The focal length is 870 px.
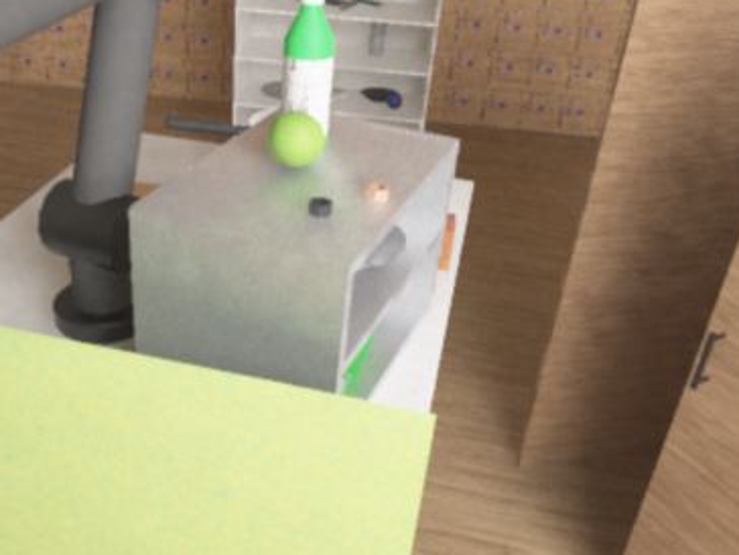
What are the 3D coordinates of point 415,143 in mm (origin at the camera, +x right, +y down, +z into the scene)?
(62, -185, 1218)

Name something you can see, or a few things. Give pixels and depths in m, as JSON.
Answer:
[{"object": "bottle", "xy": [307, 59], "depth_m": 1.106}]

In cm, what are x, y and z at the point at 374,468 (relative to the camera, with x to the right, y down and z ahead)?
(0.5, 20.0, 90.7)

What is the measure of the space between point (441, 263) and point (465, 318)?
1197 millimetres

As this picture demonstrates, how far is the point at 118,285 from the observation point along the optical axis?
119.9 centimetres

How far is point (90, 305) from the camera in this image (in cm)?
119.8

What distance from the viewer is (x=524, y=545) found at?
1.879 m

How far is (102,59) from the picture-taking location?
109.5 cm

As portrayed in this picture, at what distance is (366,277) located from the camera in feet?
3.758

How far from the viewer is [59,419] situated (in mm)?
959

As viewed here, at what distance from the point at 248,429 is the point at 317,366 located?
10.8 centimetres

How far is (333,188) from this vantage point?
106.3 cm

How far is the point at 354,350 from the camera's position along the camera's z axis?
100.1cm
